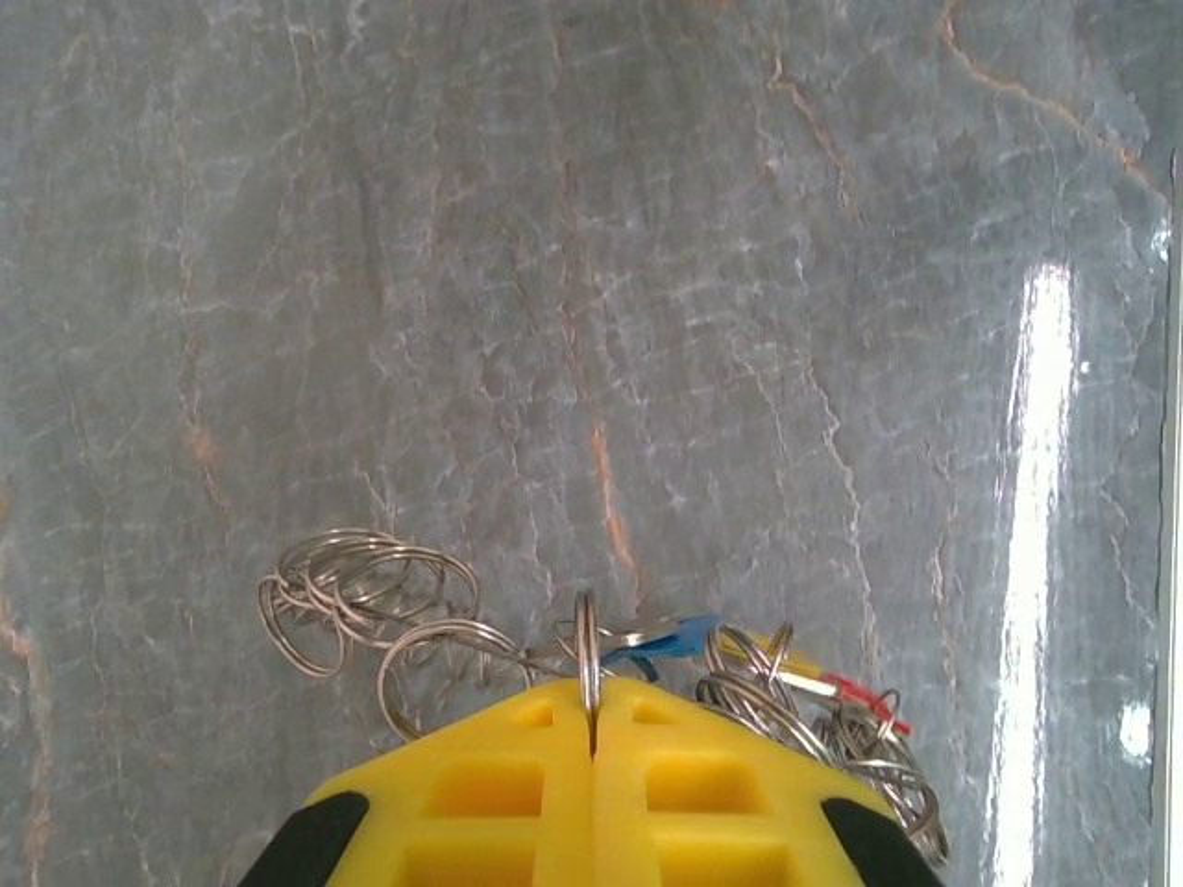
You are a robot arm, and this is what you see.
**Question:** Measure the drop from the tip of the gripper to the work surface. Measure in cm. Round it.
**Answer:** I'd estimate 17 cm.

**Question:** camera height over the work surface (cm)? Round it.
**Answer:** It's 27 cm up.

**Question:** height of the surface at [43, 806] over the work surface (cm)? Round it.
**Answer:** Its height is 0 cm.

